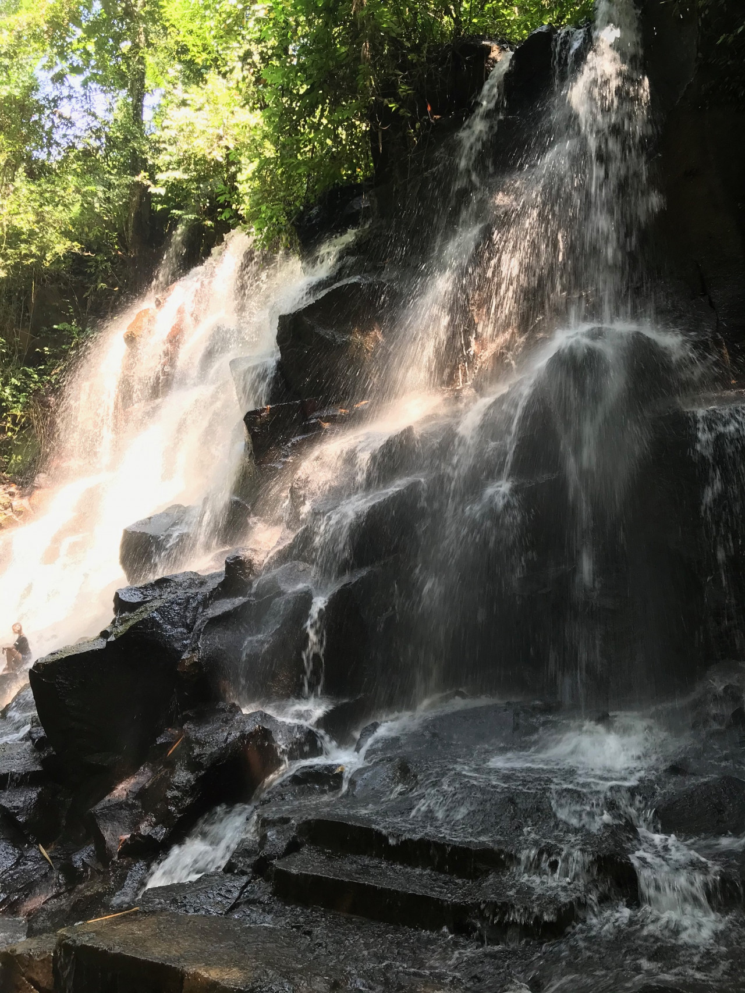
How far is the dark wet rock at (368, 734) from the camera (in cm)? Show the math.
Edge pixels: (378, 721), (354, 750)
Actual span: about 36.8 cm
Span in the image = sqrt((378 - 354)^2 + (750 - 721)^2) = 38 px
Focal length: about 660 px
Distance from the camera = focal length * actual span / span in the image = 660 * 36.8 / 38 = 639.2 cm
